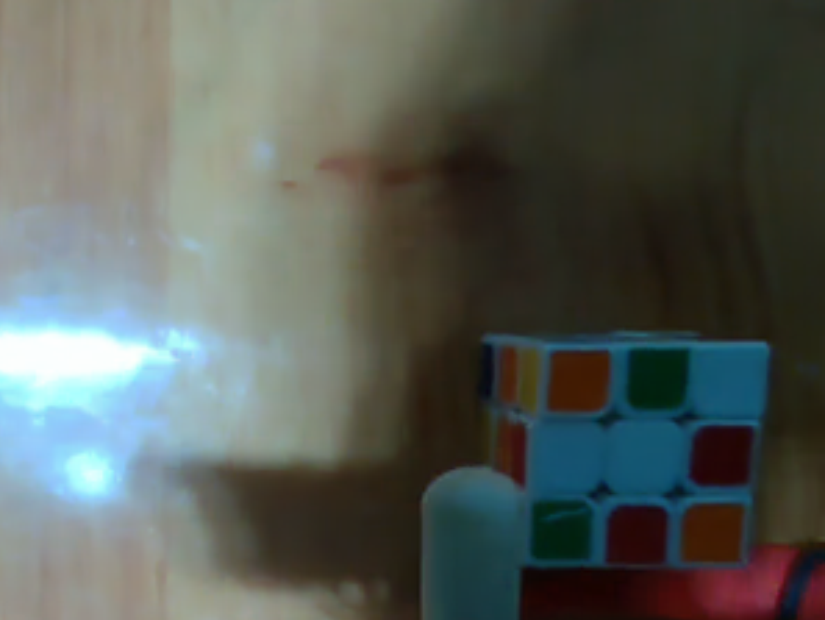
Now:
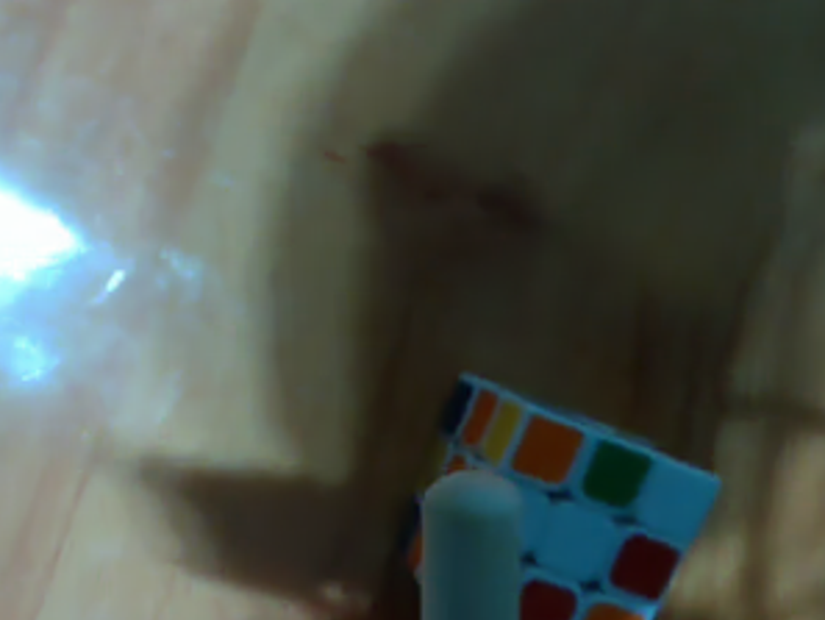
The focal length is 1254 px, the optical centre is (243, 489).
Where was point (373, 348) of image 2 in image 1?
[390, 345]
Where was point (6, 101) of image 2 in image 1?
out of view
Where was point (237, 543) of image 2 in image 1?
[331, 577]
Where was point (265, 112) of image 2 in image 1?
[204, 168]
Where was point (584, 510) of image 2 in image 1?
[640, 423]
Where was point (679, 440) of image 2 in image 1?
[722, 313]
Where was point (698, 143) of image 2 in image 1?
[629, 30]
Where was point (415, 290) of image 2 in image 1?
[408, 275]
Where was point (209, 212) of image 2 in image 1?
[187, 279]
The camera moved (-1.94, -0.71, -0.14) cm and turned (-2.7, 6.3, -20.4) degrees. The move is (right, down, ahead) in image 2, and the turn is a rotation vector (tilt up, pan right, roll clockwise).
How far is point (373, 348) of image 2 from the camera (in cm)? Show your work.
In image 1: (390, 345)
Lens distortion: small
Without the rotation = (390, 345) rotated by (2.7, -6.3, 20.4) degrees = (306, 324)
Shift in x = 306 - 373 = -67 px
Pixels from centre = 306 - 243 = 63 px
Depth = (focal length * move right - pixels from centre * move ahead) / shift = (1254 * (-1.94) - 63 * (-0.14)) / (-67) = (-2432.76 - (-8.82)) / (-67) = -2423.94 / (-67) = 36.2 cm
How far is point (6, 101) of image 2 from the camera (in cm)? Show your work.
In image 1: out of view, so can't triangulate
Depth: about 33.1 cm
